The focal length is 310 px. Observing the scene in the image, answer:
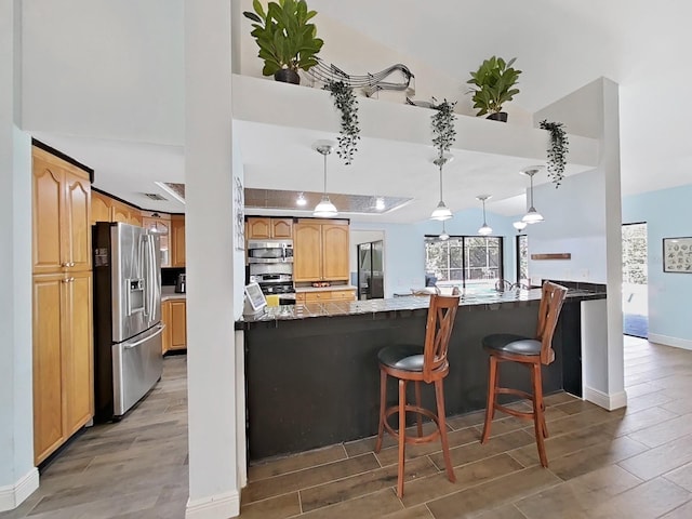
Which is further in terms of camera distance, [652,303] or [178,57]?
[652,303]

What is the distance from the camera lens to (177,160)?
7.51 ft

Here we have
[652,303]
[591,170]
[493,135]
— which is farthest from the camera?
[652,303]

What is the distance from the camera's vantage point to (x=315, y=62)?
2.07 m

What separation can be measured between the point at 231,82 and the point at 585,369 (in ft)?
12.5

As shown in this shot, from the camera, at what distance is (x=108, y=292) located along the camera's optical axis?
272cm

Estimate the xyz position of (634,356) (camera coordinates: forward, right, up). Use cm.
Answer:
(423, 391, -131)

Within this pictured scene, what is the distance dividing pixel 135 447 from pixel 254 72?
9.96 ft

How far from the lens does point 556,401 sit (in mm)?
2951

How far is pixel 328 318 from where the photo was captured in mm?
2082

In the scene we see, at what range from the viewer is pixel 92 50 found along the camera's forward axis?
191cm

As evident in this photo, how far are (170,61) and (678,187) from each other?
255 inches

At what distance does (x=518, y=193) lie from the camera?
3924 mm

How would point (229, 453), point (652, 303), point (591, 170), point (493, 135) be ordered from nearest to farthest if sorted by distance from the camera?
point (229, 453) < point (493, 135) < point (591, 170) < point (652, 303)

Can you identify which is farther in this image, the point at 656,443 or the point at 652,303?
the point at 652,303

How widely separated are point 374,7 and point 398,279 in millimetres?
5083

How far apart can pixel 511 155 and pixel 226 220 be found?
223cm

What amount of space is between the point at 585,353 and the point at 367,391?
2244 millimetres

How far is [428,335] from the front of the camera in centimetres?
176

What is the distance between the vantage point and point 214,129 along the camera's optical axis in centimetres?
168

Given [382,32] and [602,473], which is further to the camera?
[382,32]

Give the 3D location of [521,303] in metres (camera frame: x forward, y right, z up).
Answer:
(2.58, 1.45, -0.36)

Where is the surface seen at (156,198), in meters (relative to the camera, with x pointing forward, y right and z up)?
(3.64, -2.22, 0.71)
